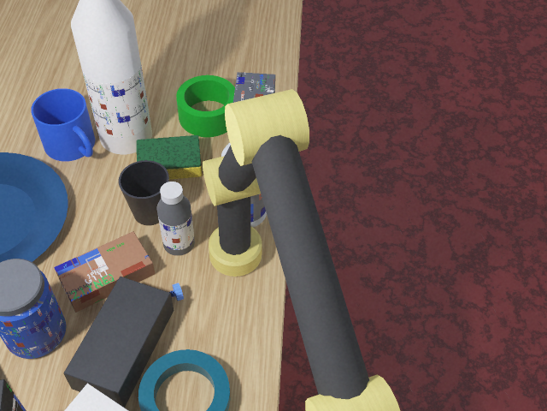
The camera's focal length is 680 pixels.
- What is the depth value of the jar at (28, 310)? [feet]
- Depth: 2.7ft.
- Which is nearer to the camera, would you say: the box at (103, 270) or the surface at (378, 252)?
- The box at (103, 270) is closest.
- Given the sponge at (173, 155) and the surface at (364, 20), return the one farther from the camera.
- The surface at (364, 20) is farther.
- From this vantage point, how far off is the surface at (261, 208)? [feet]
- Around 3.3ft.
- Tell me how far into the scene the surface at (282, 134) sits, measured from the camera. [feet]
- Looks like 2.0ft.
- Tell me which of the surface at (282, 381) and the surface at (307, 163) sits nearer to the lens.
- The surface at (282, 381) sits closer.
